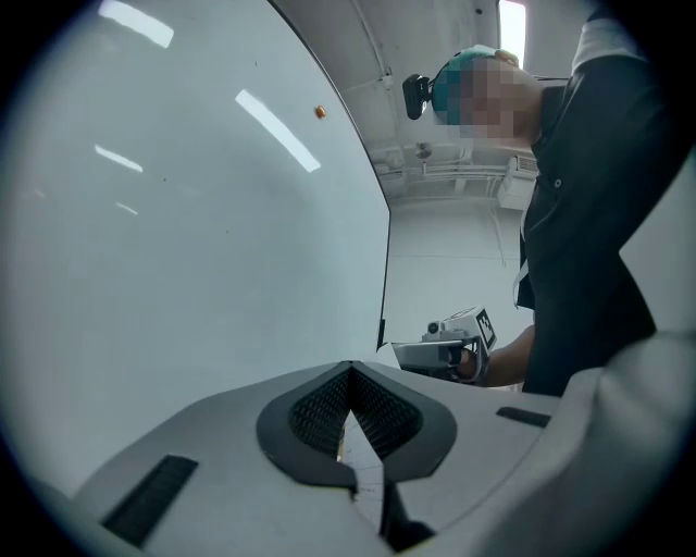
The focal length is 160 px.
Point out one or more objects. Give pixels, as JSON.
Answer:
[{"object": "orange magnet", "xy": [319, 112]}]

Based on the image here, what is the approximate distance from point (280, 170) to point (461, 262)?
2.335 metres

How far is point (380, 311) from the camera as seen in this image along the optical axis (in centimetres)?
68.8

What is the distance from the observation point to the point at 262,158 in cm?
17.3

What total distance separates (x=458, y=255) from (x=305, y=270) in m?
2.306

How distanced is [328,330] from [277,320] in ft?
0.459

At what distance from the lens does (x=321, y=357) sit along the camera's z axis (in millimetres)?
307

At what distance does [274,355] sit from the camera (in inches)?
8.14

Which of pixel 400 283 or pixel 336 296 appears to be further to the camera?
pixel 400 283

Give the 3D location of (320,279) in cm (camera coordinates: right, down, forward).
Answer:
(-5.3, 0.2, 30.3)

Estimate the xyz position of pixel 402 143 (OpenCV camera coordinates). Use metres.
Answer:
(0.619, -1.542, 1.510)

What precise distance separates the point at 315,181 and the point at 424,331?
2048 millimetres

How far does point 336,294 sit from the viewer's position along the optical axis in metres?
0.356

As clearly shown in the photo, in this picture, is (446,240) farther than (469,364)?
Yes

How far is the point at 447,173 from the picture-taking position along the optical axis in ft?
5.832

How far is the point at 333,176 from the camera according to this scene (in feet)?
1.070

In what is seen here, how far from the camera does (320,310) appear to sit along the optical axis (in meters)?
0.303

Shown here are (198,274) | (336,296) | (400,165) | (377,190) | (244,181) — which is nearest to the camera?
(198,274)
